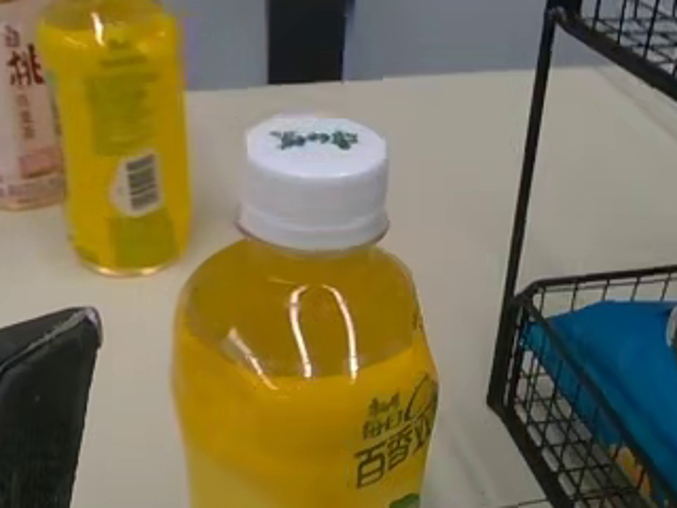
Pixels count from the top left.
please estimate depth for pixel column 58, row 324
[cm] Close to 8.8 cm.
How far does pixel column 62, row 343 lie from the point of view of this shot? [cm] Pixel column 62, row 343 sits about 8.7 cm away.
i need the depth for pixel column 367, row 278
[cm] It's 16.9 cm away.
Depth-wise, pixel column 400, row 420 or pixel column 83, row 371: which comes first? Pixel column 83, row 371 is nearer the lens.
